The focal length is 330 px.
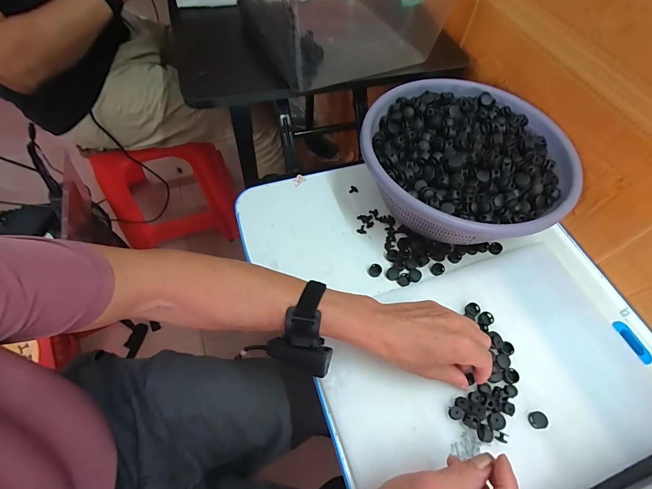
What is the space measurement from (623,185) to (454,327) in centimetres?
32.4

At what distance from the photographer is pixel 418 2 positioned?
709 mm

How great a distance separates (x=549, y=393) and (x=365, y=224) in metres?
0.309

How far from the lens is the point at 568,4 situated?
455 millimetres

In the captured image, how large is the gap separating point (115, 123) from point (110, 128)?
1.9 cm

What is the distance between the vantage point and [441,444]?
0.351 metres

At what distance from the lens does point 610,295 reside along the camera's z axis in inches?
18.49

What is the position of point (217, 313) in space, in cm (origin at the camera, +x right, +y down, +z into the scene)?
(-10.9, 6.9, 33.4)

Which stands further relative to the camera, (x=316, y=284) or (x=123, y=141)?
(x=123, y=141)

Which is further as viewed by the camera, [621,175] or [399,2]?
[399,2]

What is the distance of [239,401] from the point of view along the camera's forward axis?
0.459 m

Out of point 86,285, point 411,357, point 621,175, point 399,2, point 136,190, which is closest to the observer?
point 86,285

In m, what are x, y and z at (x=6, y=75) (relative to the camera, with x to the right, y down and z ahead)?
(-0.486, -0.257, 0.509)

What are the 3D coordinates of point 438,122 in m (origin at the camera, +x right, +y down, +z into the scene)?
(0.161, -0.174, 0.477)

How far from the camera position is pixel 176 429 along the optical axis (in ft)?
1.427

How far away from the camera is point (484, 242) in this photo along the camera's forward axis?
1.575ft

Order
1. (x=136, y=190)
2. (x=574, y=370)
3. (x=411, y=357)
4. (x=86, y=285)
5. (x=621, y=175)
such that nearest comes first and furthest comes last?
(x=86, y=285)
(x=411, y=357)
(x=574, y=370)
(x=621, y=175)
(x=136, y=190)

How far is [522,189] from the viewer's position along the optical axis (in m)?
0.419

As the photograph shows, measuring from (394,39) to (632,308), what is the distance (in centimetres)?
58.0

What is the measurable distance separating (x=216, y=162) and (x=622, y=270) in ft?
3.818

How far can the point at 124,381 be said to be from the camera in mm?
444

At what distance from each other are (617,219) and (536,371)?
0.251 meters
